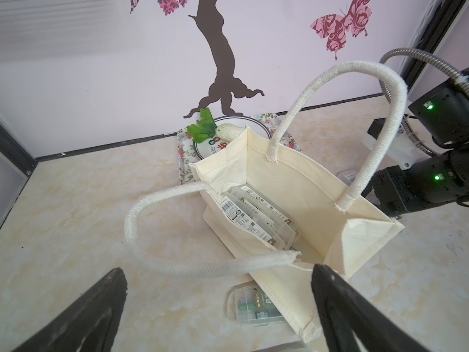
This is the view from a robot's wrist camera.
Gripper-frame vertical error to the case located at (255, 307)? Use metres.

0.200 metres down

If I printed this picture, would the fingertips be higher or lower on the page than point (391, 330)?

higher

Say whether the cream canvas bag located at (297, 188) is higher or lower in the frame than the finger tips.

higher

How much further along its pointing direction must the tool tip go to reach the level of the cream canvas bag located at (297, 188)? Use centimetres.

19.8 centimetres

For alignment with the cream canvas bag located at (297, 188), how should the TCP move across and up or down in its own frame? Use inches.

5.0 inches right; 3.0 inches down

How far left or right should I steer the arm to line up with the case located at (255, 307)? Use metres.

0.055 metres right

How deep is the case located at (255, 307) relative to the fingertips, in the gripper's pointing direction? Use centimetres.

10.3 centimetres

